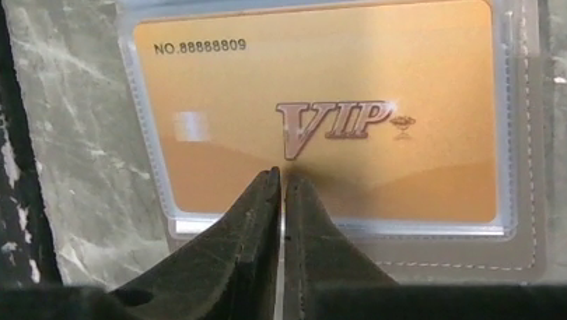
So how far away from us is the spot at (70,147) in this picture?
0.188 m
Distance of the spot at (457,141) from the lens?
0.137 m
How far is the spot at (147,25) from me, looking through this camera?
0.150 m
